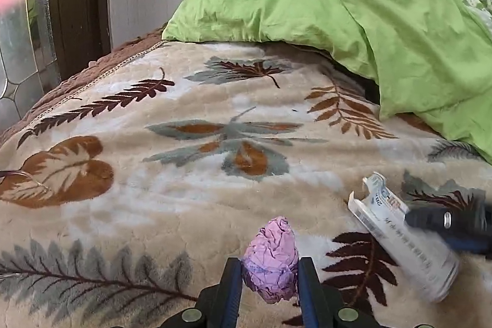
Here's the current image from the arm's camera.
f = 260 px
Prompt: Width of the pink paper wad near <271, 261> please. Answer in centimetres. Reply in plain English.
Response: The pink paper wad near <271, 261> is roughly 2.6 centimetres across.

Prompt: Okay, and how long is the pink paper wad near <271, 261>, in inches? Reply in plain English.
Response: The longest side of the pink paper wad near <271, 261> is approximately 1.5 inches.

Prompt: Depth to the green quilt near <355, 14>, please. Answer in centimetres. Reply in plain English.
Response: From where the picture was taken, the green quilt near <355, 14> is about 29.0 centimetres away.

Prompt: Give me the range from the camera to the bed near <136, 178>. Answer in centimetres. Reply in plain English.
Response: The z-distance from the camera to the bed near <136, 178> is 20.5 centimetres.

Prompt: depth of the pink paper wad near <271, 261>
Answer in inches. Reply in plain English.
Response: Along the camera's viewing axis, the pink paper wad near <271, 261> is 4.4 inches out.

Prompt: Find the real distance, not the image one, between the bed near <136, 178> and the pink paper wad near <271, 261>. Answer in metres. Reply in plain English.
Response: As the crow flies, the bed near <136, 178> to the pink paper wad near <271, 261> is 0.156 metres.

